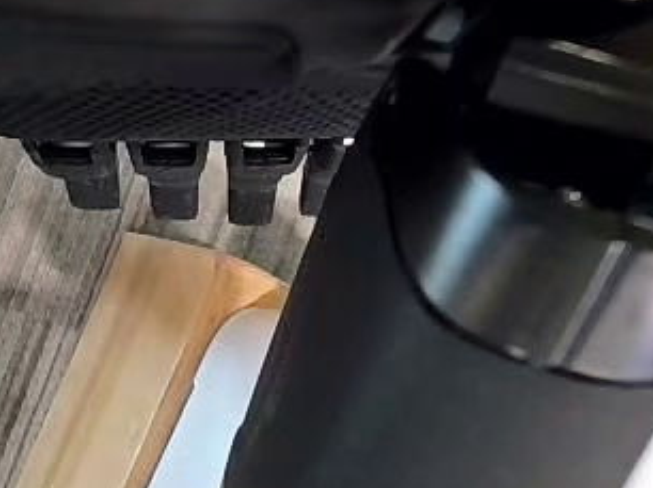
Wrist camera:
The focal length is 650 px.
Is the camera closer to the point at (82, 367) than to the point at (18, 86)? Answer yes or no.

no

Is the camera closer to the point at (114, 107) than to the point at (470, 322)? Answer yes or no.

no

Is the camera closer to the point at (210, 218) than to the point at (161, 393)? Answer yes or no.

no

